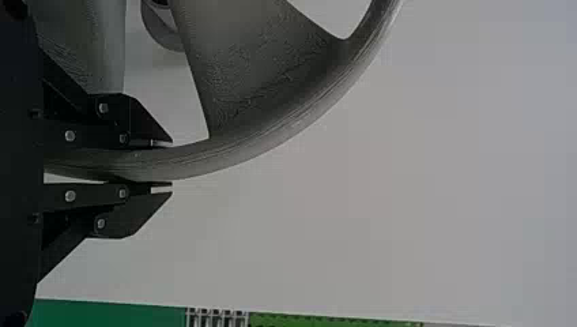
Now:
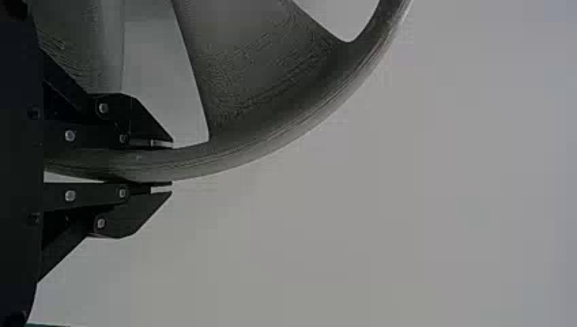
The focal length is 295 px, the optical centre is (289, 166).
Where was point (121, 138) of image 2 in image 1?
on the gripper
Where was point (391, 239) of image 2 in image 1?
[360, 230]
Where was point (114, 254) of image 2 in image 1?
[148, 248]
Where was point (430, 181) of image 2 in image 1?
[390, 184]
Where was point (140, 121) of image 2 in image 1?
on the gripper
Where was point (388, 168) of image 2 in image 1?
[356, 175]
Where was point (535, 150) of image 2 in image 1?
[473, 156]
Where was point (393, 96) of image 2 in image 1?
[358, 119]
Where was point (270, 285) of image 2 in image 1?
[267, 269]
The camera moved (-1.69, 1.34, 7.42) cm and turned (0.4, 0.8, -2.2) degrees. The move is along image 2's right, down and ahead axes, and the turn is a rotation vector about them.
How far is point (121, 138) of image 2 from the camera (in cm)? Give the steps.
In image 1: it moves with the camera, so can't triangulate
Depth ≈ 11.9 cm
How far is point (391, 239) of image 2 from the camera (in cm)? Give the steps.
In image 1: (360, 230)
Lens distortion: small
With the camera's turn undone = (360, 230) rotated by (-0.4, -0.8, 2.2) degrees = (353, 235)
Shift in x = 353 - 391 = -38 px
Pixels from centre = 353 - 289 = 64 px
Depth = (focal length · move right - pixels from centre · move ahead) / shift = (295 · (-1.69) - 64 · 7.42) / (-38) = (-498.55 - 474.88) / (-38) = -973.43 / (-38) = 25.6 cm
